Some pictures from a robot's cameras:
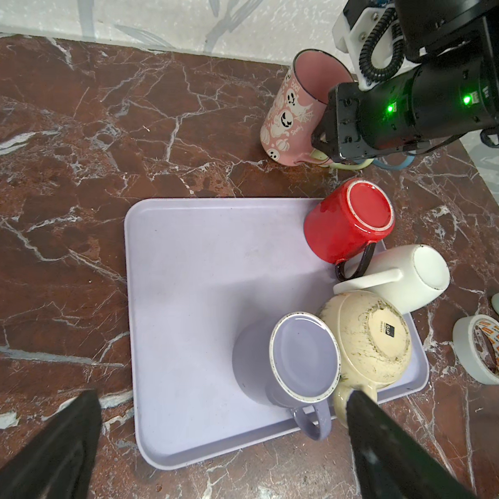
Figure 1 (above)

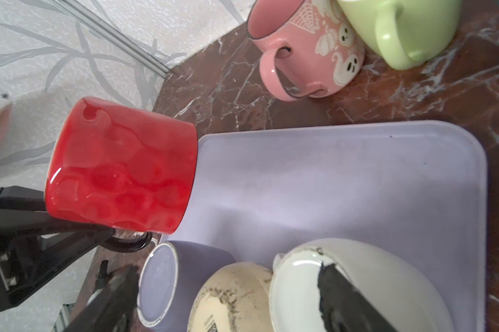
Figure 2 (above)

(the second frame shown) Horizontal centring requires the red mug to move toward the right.
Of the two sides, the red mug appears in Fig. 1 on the right.
